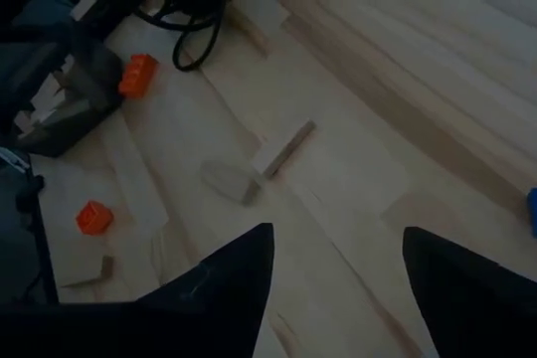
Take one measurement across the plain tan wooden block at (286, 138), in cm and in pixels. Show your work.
True span ≈ 7.2 cm
Edge pixels: (257, 172), (303, 119)
Span in pixels = √((303 − 257)² + (172 − 119)²) = 70 px
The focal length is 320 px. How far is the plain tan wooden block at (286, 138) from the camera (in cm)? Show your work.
Depth = focal length × true span / span in pixels = 320 × 7.2 / 70 = 32.9 cm
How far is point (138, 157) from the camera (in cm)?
43.8
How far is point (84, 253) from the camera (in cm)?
42.5
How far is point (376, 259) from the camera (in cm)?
27.2
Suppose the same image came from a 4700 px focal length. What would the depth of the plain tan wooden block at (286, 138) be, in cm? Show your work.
Depth = focal length × true span / span in pixels = 4700 × 7.2 / 70 = 483.4 cm
